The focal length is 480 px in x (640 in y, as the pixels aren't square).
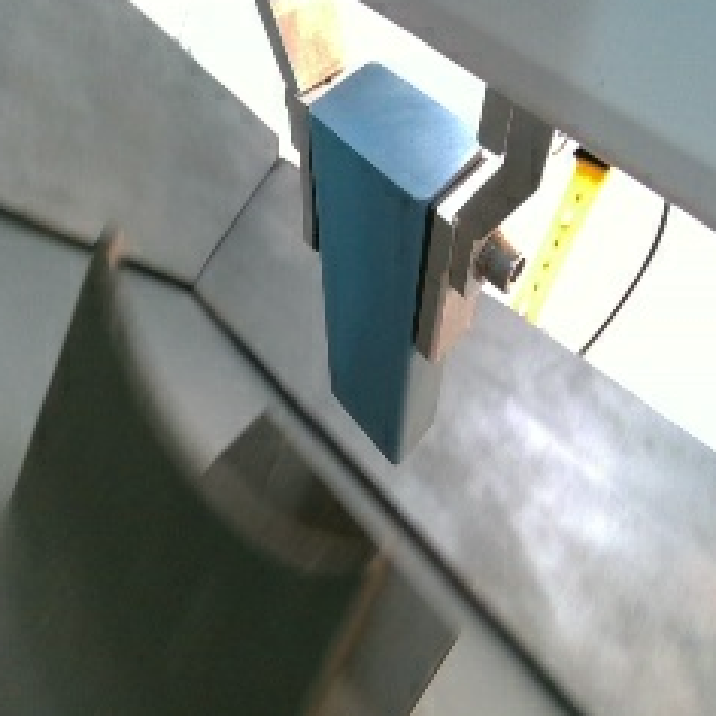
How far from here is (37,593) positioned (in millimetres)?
136

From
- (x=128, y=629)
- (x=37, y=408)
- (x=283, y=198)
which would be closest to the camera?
(x=128, y=629)

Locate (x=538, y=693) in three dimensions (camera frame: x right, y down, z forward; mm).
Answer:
(101, 140, 261)

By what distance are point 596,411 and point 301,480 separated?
0.26 metres

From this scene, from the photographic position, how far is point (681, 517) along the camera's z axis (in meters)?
0.32

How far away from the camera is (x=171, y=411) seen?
26.9 centimetres

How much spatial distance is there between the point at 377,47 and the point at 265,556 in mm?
714

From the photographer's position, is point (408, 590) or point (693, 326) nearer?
point (408, 590)

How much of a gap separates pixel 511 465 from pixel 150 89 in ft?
1.38

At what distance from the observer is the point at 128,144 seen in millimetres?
433

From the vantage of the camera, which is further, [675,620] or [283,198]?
[283,198]

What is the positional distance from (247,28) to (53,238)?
615 millimetres

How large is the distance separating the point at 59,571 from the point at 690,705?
0.31 metres

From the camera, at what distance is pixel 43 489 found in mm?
148

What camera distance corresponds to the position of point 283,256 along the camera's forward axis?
49.6 cm

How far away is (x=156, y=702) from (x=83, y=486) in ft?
0.17

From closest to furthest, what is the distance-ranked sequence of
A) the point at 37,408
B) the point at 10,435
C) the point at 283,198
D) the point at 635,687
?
1. the point at 10,435
2. the point at 37,408
3. the point at 635,687
4. the point at 283,198

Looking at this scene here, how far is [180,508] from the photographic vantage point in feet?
0.37

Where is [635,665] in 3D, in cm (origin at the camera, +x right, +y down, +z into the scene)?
(15.8, 13.2, 26.8)

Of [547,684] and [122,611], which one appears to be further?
[547,684]

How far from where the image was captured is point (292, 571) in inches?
3.69

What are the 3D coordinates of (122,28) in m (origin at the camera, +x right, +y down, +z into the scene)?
(-0.221, -0.232, 0.444)

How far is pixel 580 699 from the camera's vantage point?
10.21 inches
